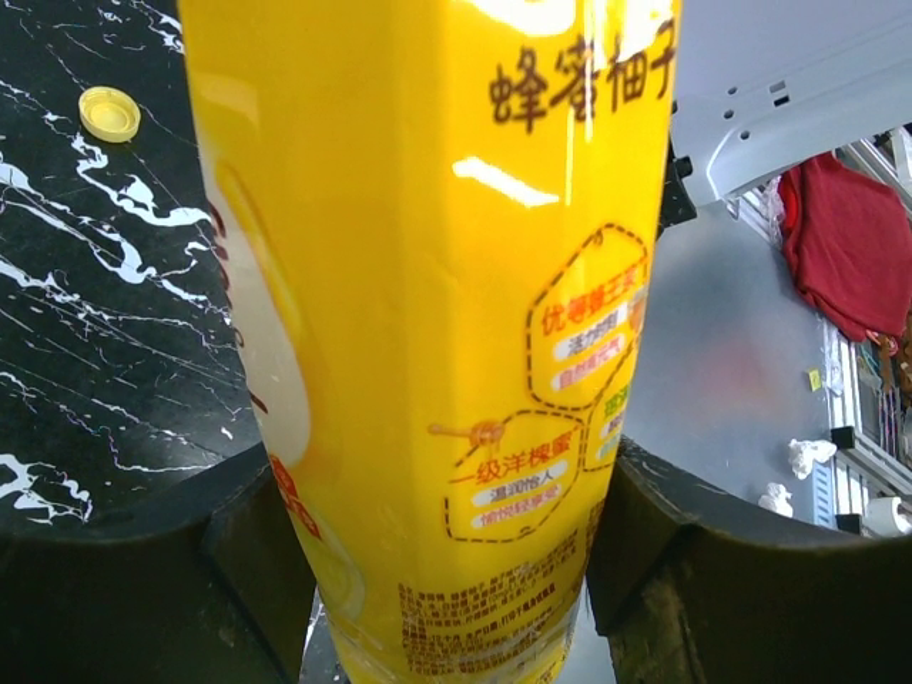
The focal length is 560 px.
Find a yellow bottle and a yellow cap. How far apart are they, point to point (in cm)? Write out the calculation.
Yellow bottle: pixel (432, 174), depth ≈ 5.5 cm
Yellow cap: pixel (109, 113), depth ≈ 32.7 cm
Difference across the image ≈ 23.9 cm
Depth difference = 32.7 - 5.5 = 27.2 cm
Distance = √(difference across the image² + depth difference²) = √(23.9² + 27.2²) = 36.2 cm
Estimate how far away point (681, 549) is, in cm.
7.7
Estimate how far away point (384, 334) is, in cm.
6.4
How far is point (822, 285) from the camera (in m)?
0.755
